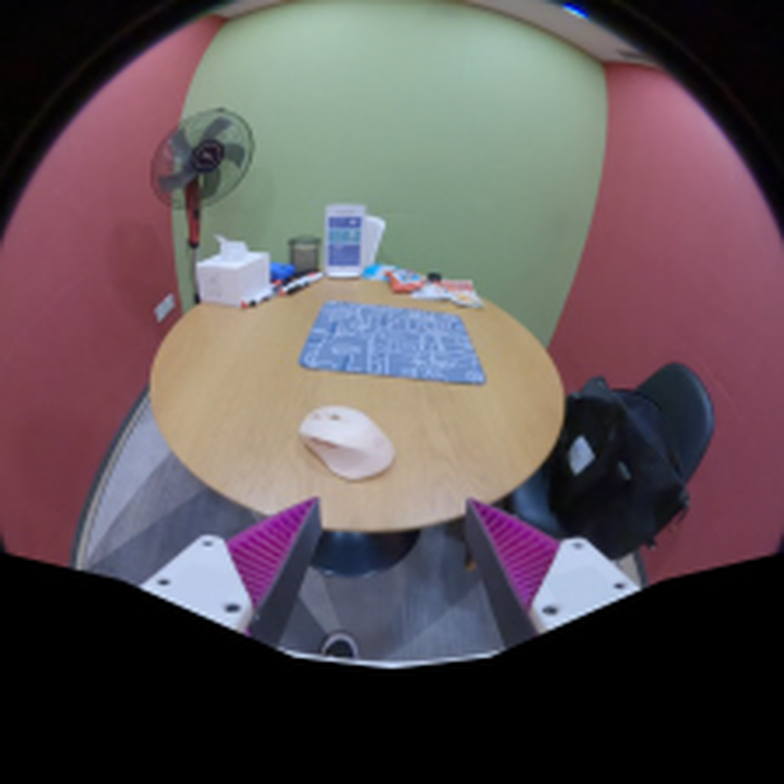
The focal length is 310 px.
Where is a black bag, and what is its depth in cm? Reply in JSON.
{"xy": [631, 456], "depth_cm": 43.7}
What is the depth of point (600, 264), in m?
1.316
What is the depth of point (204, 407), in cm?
36.1
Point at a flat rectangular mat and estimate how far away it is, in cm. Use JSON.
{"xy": [390, 341], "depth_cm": 54.2}
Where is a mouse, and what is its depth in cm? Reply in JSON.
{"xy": [344, 439], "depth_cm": 30.7}
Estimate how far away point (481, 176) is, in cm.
121.6
